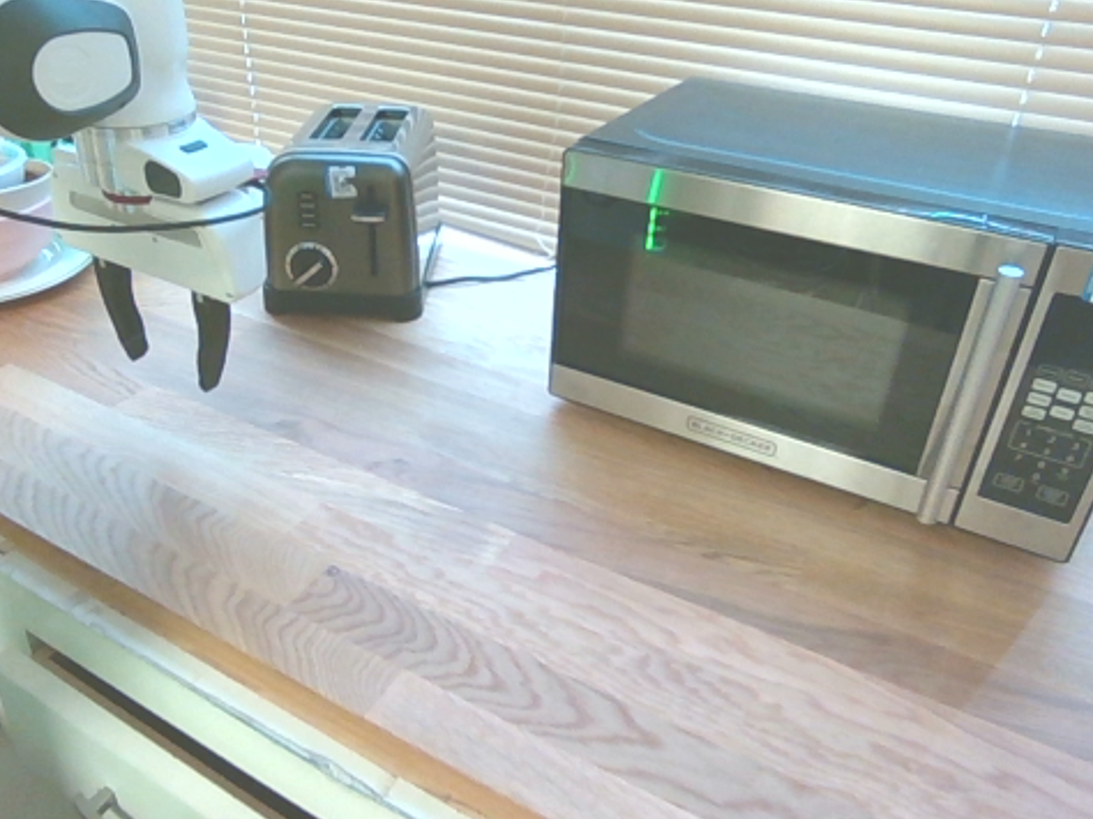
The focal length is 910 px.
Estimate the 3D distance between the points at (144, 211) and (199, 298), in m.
0.075
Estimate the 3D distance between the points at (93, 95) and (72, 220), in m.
0.194
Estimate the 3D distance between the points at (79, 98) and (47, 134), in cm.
3.0
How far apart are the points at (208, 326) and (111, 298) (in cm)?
11.0
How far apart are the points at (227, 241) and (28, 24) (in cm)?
18.1
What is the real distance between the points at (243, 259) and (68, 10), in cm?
19.4
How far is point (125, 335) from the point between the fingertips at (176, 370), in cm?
5.1
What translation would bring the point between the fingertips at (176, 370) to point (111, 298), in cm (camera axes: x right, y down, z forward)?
-4.9, -5.9, -1.5
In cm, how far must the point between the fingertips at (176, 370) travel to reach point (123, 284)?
8.2
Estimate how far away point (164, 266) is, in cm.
68.5
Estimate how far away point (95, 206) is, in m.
0.703
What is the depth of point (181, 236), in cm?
66.4
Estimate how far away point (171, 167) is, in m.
0.617
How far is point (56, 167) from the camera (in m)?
0.704
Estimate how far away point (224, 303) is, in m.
0.705
